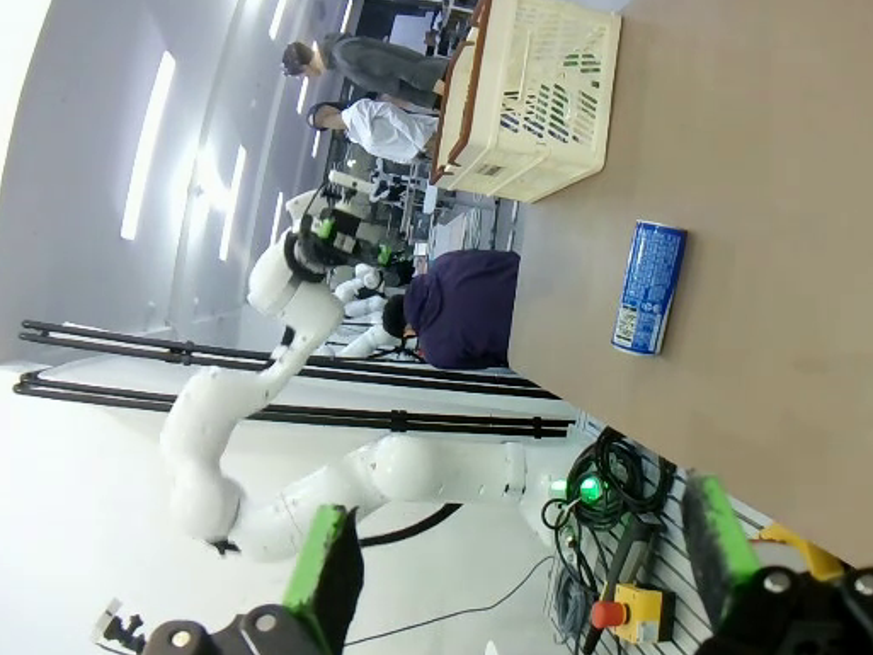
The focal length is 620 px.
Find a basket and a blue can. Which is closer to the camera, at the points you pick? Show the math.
Basket: pixel (524, 113), depth: about 78.9 cm
Blue can: pixel (657, 245), depth: about 58.4 cm
Depths: 58.4 < 78.9
Answer: blue can
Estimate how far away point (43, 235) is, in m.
1.84
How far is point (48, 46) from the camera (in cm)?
158.9
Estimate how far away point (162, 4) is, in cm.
230.4
